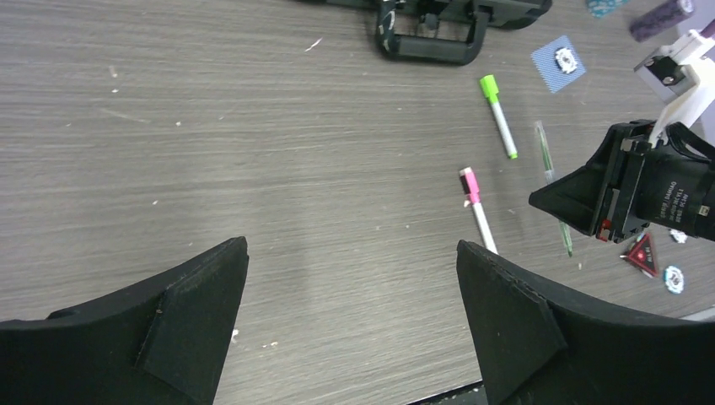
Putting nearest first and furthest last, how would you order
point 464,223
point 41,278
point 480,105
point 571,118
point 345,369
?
point 41,278 < point 345,369 < point 464,223 < point 480,105 < point 571,118

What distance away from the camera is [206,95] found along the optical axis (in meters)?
0.334

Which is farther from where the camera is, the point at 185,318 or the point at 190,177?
the point at 190,177

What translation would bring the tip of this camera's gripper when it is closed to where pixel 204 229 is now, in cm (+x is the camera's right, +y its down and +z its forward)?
(-13.0, 0.3, 16.6)

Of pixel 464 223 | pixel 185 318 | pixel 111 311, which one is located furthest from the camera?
pixel 464 223

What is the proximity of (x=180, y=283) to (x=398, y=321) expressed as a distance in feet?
0.980

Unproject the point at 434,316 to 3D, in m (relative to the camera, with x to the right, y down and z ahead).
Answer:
(0.081, 0.117, 0.379)

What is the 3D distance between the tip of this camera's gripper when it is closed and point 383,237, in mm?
226

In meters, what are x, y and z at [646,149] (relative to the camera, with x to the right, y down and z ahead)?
(0.218, -0.041, 0.271)

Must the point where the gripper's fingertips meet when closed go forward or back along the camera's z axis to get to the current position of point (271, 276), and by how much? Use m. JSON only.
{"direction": "forward", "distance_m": 0.179}

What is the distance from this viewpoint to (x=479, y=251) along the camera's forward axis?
0.126 metres

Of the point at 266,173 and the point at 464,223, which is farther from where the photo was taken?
the point at 464,223

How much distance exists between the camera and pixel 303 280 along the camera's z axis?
0.338 meters

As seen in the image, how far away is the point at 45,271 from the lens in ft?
0.890

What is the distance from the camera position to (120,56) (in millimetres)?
313

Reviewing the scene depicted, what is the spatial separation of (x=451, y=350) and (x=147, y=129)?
1.183 ft

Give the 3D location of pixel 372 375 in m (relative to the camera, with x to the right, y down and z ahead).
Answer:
(0.014, 0.163, 0.346)

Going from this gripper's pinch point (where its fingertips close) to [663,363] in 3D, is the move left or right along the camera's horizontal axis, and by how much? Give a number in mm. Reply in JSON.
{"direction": "right", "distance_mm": 46}

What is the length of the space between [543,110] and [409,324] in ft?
1.106

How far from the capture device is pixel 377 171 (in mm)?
383

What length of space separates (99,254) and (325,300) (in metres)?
0.191

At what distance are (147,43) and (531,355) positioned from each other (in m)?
0.376

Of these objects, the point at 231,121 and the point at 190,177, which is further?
the point at 231,121

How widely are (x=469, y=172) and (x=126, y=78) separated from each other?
348 millimetres

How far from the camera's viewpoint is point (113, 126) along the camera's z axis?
30.3 cm

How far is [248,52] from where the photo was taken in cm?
35.5

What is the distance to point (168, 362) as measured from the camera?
8.7 cm
